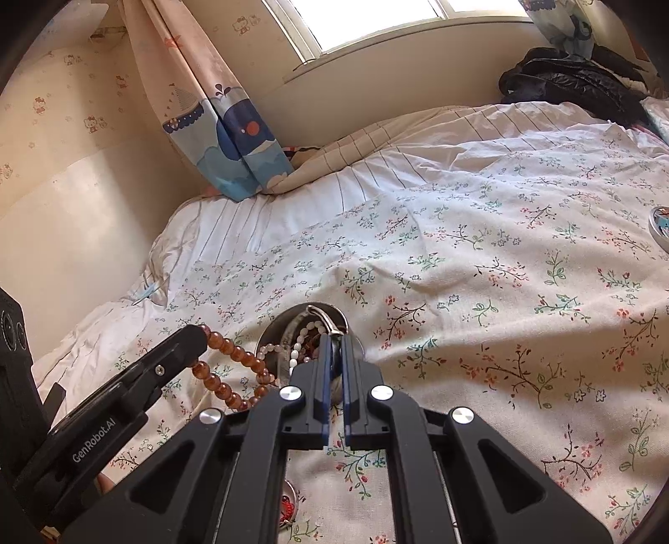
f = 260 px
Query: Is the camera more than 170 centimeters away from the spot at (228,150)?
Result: No.
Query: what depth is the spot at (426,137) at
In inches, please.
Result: About 23.6 inches from the camera.
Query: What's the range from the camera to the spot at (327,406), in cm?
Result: It's about 7.5 centimeters away.
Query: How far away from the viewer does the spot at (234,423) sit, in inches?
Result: 2.7 inches, roughly.
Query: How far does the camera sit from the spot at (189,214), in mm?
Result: Roughly 773 millimeters.
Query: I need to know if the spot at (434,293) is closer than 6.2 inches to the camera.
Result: No.
